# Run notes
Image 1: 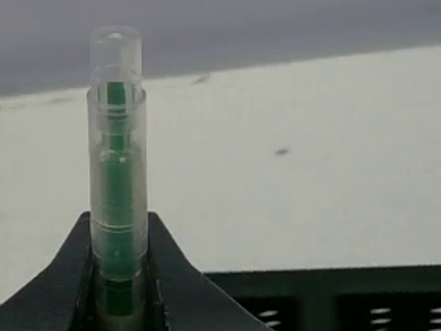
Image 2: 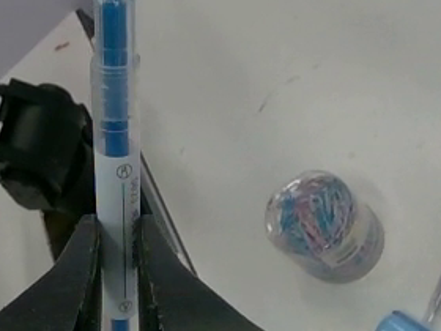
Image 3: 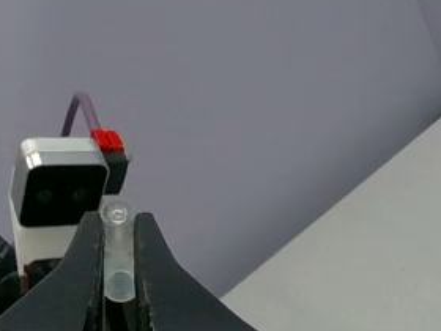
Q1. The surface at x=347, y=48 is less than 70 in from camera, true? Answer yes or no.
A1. yes

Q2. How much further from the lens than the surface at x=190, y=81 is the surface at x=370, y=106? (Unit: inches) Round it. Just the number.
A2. 6

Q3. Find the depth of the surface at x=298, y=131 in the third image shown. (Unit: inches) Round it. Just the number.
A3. 36

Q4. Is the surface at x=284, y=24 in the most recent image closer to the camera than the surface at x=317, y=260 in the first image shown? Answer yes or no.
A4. no

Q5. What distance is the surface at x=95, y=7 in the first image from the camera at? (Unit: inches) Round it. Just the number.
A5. 24

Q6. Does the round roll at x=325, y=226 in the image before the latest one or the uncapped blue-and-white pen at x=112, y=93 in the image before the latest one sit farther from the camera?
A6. round roll

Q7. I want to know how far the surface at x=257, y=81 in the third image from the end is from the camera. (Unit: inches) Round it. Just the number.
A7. 24

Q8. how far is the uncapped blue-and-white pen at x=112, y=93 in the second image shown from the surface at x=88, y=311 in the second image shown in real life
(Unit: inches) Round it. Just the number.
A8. 2

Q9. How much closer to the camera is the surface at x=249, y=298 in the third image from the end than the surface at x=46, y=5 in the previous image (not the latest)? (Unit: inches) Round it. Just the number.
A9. 16

